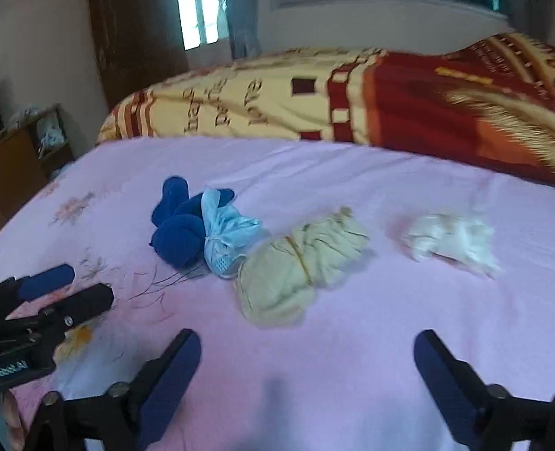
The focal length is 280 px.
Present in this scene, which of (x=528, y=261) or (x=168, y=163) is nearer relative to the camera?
(x=528, y=261)

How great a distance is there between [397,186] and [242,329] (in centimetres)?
23.3

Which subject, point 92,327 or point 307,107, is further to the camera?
point 307,107

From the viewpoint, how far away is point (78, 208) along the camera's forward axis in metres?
0.403

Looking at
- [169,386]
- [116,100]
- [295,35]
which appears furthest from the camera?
[116,100]

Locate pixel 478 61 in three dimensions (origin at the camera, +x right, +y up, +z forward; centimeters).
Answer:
(95.3, 86.9, 91.7)

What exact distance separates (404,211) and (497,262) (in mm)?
109

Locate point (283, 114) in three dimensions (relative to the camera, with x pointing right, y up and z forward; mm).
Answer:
(8, 198, 463)

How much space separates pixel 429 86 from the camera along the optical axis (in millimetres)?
377

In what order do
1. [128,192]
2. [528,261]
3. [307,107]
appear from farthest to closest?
1. [307,107]
2. [128,192]
3. [528,261]

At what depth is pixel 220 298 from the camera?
0.699 feet

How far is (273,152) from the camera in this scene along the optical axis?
1.363 feet

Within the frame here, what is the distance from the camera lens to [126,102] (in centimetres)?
71.3

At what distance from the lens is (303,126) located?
0.454 m

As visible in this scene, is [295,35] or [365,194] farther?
[295,35]

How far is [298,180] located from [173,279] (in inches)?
7.39

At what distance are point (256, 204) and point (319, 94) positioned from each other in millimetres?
250

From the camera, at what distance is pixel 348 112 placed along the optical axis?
0.411m

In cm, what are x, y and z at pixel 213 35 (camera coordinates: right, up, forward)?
(-64.6, 179.7, 208.9)

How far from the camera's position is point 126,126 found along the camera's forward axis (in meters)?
0.694

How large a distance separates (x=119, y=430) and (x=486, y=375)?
194 mm

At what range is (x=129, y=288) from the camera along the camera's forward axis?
0.775ft

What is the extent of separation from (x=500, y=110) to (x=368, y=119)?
23.0 cm
